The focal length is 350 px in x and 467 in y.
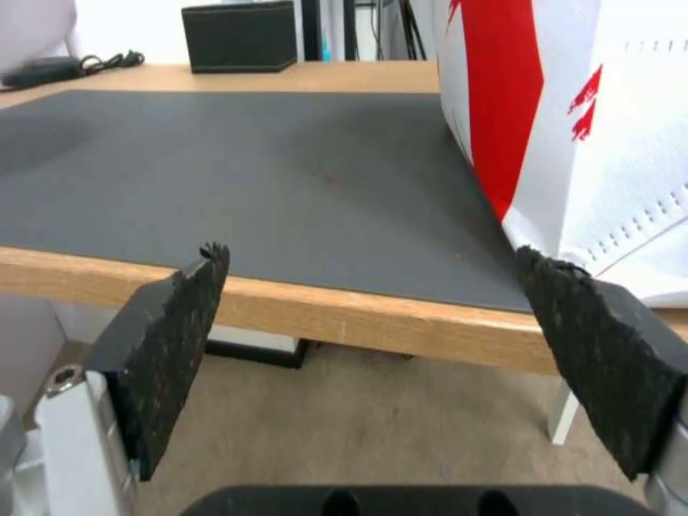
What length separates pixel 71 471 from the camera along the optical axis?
0.207ft

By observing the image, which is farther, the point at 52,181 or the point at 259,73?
the point at 259,73

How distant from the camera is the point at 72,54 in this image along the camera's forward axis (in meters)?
0.931

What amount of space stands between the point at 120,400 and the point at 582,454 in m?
1.265

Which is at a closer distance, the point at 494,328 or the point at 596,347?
the point at 596,347

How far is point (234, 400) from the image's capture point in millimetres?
1161

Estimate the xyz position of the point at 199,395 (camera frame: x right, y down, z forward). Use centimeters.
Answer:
(-49.5, 34.8, 117.9)

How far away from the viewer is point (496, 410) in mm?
1116

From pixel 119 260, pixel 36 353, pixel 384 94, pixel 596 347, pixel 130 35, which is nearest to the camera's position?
pixel 596 347

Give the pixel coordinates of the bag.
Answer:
[573,122]

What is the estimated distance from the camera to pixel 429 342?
206 millimetres

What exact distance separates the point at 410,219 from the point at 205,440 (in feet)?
3.340

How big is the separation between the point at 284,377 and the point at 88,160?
89.6 cm

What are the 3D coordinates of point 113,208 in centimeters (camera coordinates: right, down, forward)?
(-22.4, -3.6, 33.5)

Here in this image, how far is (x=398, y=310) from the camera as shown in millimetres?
206

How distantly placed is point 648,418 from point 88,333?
171.0 cm

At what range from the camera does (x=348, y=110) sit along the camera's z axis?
1.720 ft

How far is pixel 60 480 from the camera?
61 mm
